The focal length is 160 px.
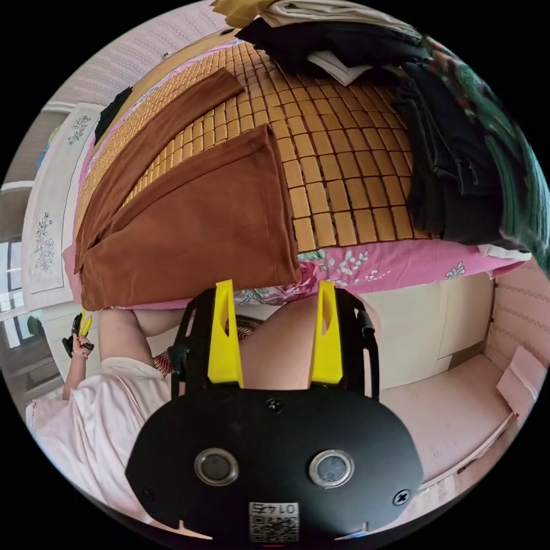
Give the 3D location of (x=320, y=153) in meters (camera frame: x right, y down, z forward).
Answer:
(0.059, -0.169, 0.172)

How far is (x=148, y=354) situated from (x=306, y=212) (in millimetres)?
594

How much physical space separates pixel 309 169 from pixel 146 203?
0.325 metres

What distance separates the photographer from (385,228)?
0.163 meters

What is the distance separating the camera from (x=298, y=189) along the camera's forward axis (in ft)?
0.611

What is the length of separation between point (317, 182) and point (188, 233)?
8.10 inches

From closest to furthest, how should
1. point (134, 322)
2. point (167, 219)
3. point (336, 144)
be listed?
point (336, 144), point (167, 219), point (134, 322)

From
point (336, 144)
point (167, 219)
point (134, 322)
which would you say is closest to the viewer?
point (336, 144)

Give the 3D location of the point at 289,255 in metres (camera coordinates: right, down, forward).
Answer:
(0.016, -0.030, 0.192)

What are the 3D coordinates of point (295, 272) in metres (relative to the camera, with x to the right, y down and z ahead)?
(0.024, -0.009, 0.198)

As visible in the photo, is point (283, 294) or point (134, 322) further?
point (134, 322)

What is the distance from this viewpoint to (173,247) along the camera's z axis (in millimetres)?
238

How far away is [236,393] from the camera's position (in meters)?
0.047

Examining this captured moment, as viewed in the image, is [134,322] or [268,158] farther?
[134,322]

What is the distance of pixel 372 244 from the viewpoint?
6.75 inches

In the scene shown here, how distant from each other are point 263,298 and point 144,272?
26.4cm

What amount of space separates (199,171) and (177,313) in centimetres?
63.5

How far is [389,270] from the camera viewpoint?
7.07 inches

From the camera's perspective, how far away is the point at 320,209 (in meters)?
0.183

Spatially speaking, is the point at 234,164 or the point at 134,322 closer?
the point at 234,164

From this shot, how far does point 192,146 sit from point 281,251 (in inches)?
10.85

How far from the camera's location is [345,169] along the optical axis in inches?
6.58

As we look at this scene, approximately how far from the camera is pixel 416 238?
0.152m
